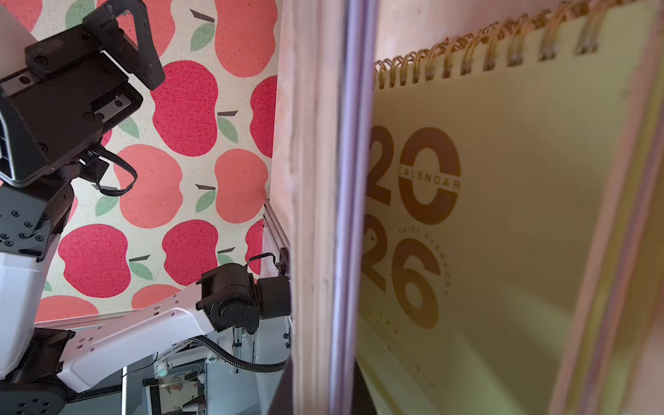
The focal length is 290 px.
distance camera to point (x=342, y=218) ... 2.3 inches
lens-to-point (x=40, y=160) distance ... 6.8 inches
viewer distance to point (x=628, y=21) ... 2.5 inches
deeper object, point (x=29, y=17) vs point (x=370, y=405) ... Point (x=29, y=17)
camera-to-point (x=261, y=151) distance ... 27.5 inches
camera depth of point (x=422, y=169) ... 4.8 inches
